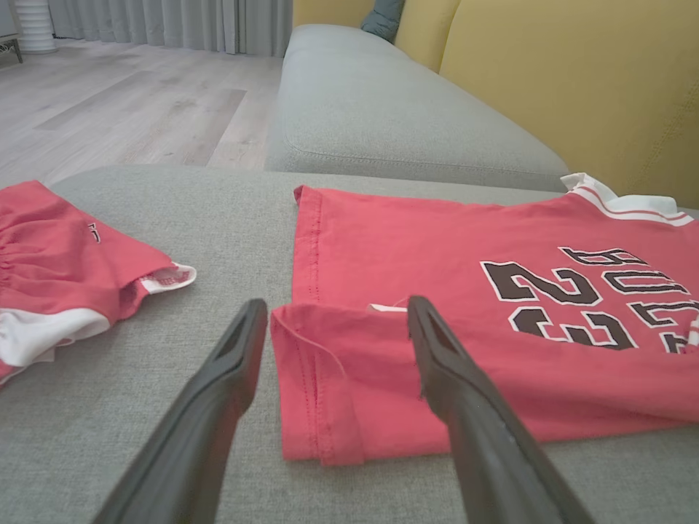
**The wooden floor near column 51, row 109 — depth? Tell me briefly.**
Roughly 60.1 inches from the viewpoint.

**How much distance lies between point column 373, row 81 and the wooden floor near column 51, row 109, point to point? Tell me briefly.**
Looks like 61.4 inches.

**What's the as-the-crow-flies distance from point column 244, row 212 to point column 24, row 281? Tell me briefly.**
~6.8 inches

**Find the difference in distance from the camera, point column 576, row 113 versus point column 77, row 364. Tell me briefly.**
Around 22.1 inches, I think.

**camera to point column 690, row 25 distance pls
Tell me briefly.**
About 20.9 inches from the camera.

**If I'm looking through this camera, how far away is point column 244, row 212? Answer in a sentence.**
I'd say 12.3 inches.

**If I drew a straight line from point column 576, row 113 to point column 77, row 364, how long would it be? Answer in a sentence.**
They're about 35.2 inches apart.

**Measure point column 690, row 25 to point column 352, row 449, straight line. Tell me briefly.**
Roughly 30.4 inches.

